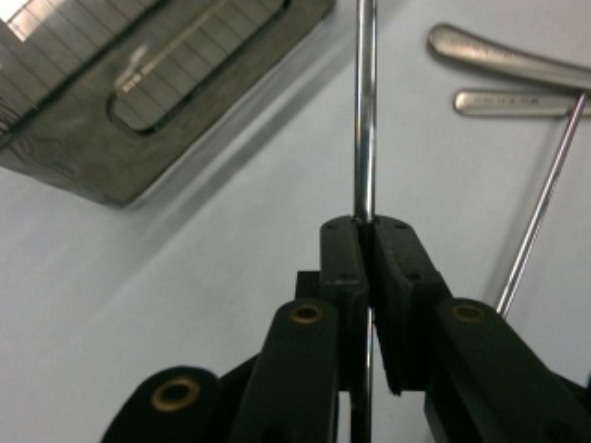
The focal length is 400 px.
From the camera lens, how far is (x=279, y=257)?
0.594ft

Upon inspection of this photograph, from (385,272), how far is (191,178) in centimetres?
13.1

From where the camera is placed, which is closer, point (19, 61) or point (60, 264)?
point (19, 61)

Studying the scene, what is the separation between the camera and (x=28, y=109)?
0.382 feet

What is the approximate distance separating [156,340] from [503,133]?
0.602 ft

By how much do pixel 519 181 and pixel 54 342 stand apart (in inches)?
8.67

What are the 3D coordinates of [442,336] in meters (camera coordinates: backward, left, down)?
(-0.065, -0.024, 0.019)

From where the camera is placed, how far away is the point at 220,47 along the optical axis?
0.502ft

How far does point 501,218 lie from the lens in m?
0.174

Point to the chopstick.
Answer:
[364,111]

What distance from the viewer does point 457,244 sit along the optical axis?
0.570 feet

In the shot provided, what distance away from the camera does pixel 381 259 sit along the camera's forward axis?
0.087m

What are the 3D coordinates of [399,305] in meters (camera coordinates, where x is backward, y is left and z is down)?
(-0.074, -0.020, 0.016)

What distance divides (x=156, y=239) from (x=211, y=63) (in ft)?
0.268

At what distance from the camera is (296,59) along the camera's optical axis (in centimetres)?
19.7

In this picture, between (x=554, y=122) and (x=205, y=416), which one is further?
(x=554, y=122)

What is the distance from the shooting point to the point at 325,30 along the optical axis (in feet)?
0.650

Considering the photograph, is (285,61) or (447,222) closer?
(447,222)
